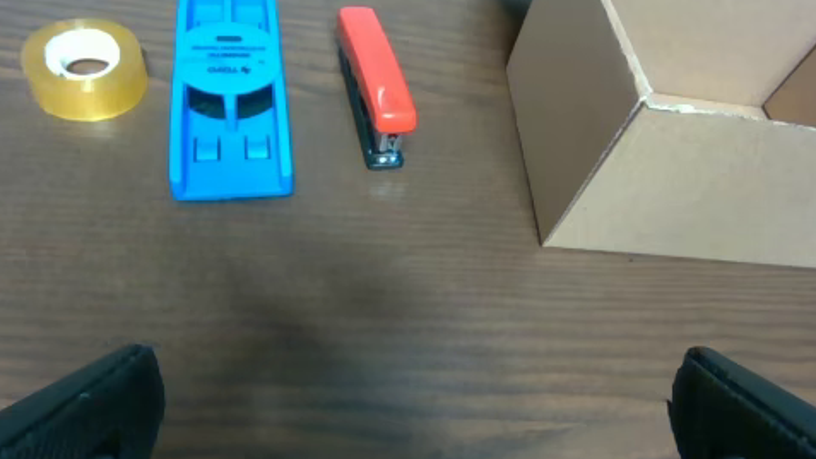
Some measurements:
To crop away whatever lies beyond the blue magnetic whiteboard duster at (228, 110), on the side opposite the yellow tape roll at (91, 96), which edge of the image would you trim, right or left?
Right

Is the gripper's left side, from the camera's view, the side facing the yellow tape roll at (91, 96)?
Yes

If the camera turned toward the blue magnetic whiteboard duster at (228, 110) and badly overshot, from which edge of the view would the blue magnetic whiteboard duster at (228, 110) leave, left or right?
Right

